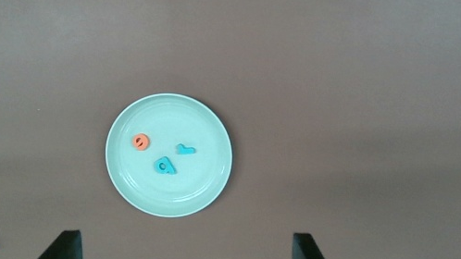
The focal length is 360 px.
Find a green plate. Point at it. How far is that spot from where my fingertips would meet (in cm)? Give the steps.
Where the fingertips would meet: pixel (190, 241), depth: about 16.4 cm
Green plate: pixel (173, 118), depth: about 57.0 cm
Ahead = object depth - fingertip depth = 57.0 - 16.4 = 40.6 cm
Right of the fingertips: about -5.4 cm
Down from the fingertips: about -4.7 cm
Distance = sqrt(ahead^2 + right^2 + down^2) = sqrt(40.6^2 + (-5.4)^2 + (-4.7)^2) = 41.2 cm
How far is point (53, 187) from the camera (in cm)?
60.1
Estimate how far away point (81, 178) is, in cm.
59.7
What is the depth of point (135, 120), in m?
0.569
